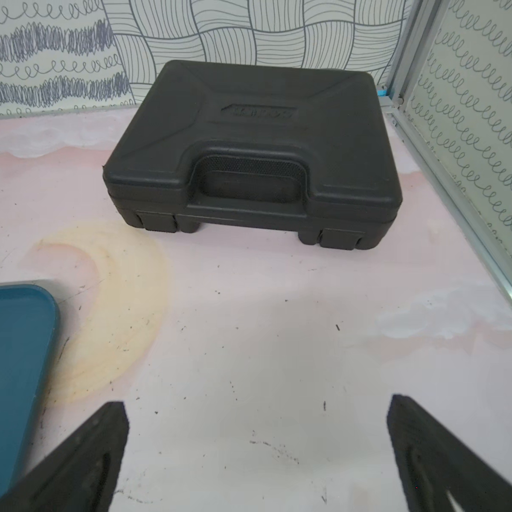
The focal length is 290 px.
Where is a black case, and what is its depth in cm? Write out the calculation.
Pixel: (254, 146)
Edges: (121, 138), (395, 164)
Size in pixels = √((395 - 121)² + (164 - 138)²) = 275 px
Real size ≈ 22.9 cm
Depth = focal length × real size / size in pixels = 290 × 22.9 / 275 = 24.1 cm
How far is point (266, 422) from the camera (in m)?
0.18
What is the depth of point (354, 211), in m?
0.22
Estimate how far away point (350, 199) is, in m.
0.21
